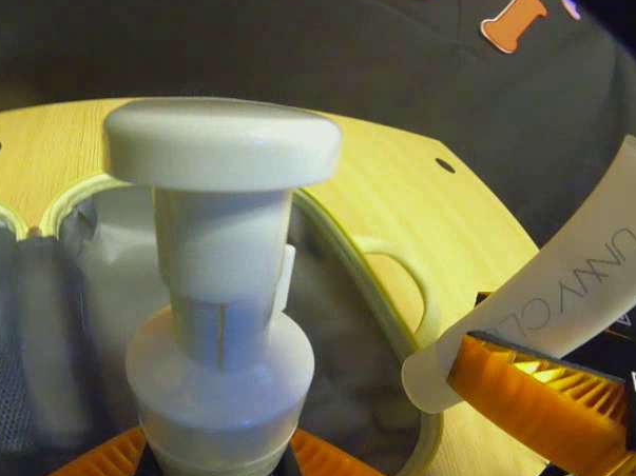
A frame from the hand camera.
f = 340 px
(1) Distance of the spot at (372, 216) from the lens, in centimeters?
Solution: Maybe 41.9 cm.
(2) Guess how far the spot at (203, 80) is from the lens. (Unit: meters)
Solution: Its depth is about 0.436 m.
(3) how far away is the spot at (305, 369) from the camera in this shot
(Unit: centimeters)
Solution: 8.1 cm, roughly.
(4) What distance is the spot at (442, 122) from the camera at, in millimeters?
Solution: The depth is 742 mm.
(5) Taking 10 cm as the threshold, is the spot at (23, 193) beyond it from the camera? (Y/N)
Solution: Y
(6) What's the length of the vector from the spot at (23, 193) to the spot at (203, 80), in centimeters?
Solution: It comes to 32.6 cm.
